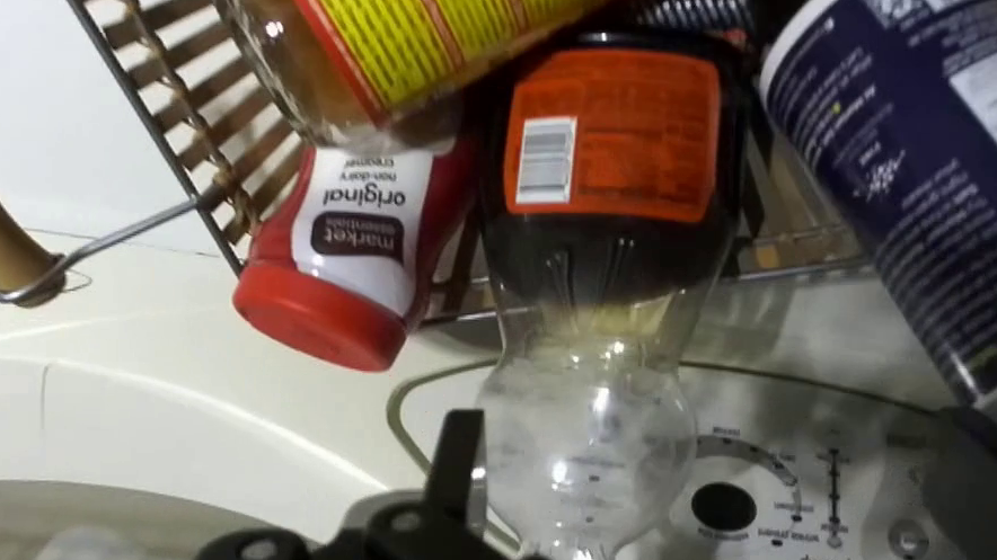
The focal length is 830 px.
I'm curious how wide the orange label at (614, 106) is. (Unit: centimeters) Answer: 7.4 cm.
